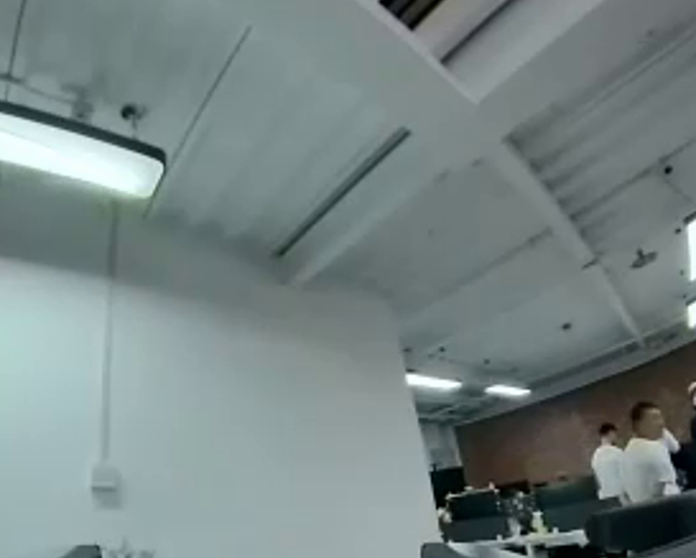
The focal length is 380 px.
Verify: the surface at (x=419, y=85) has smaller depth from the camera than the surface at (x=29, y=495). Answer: no
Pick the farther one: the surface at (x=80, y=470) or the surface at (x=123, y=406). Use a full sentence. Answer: Checking the surface at (x=80, y=470) against the surface at (x=123, y=406), the farther from the camera turns out to be the surface at (x=123, y=406).
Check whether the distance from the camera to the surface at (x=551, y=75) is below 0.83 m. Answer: no
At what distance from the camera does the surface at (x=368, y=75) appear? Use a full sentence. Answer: The distance between the lens and the surface at (x=368, y=75) is 1.28 m.
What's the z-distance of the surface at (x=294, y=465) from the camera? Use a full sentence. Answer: The surface at (x=294, y=465) sits 1.66 m from the camera.
